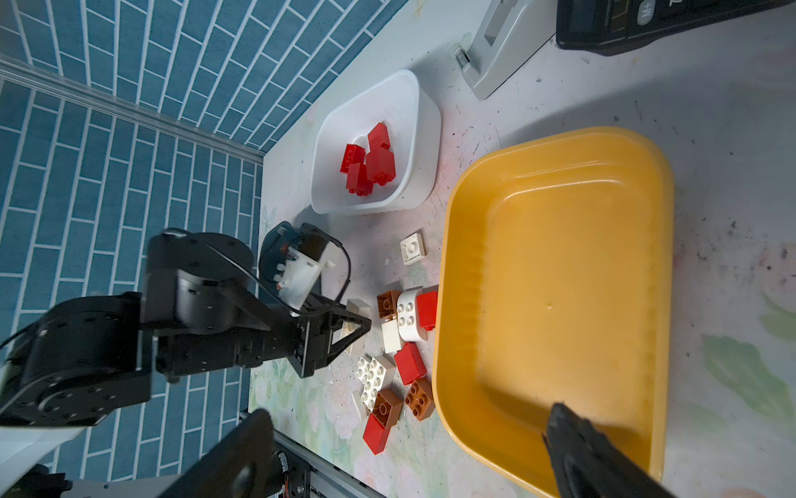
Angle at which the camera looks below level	44°
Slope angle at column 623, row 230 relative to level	4°
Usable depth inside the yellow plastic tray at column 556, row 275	0.06 meters
